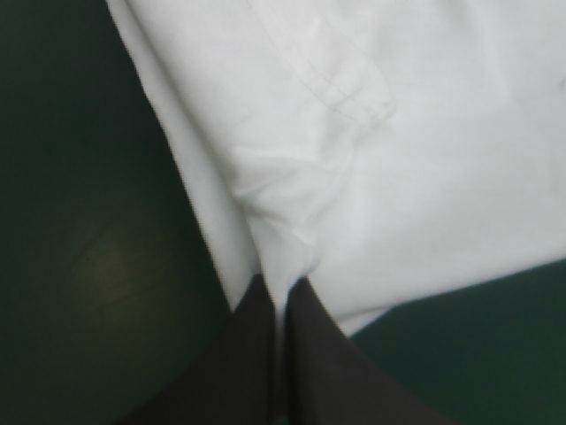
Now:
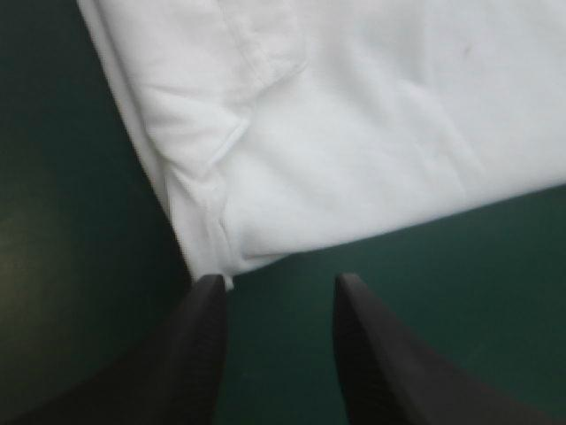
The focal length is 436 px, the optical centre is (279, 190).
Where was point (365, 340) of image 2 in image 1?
on the gripper
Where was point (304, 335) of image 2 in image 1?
out of view
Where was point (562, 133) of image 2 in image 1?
out of view
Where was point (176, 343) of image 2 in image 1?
on the gripper
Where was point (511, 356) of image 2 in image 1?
out of view
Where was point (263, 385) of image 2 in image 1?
out of view
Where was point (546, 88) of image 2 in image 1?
out of view
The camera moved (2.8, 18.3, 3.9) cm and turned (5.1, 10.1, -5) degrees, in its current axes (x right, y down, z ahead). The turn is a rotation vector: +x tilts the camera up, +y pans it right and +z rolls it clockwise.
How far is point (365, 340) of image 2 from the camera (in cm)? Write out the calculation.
In image 1: it moves with the camera, so can't triangulate
Estimated depth ≈ 8.6 cm
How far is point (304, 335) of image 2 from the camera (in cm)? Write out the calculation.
In image 1: out of view, so can't triangulate
Estimated depth ≈ 18.0 cm
